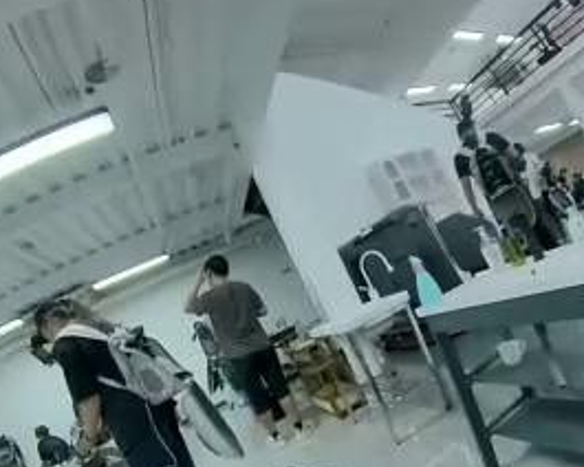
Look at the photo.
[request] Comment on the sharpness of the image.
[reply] Soft and somewhat blurry
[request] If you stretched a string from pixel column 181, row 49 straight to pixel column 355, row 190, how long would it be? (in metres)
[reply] 2.31 m.
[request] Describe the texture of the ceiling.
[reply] The ceiling is pale and ridged, with long parallel lines and beams running across it.
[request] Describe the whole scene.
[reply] The photo is a tilted view of a large, bright indoor space with white walls and a high, pale ceiling. Several people are standing around, some of them wearing backpacks or gear on their backs. On the right are a table with bottles on it and a sink with a curved faucet.
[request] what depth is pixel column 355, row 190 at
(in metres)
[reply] 3.80 m.
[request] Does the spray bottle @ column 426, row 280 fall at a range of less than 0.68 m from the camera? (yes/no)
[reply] No.
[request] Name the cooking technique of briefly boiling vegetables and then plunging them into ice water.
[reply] Blanching
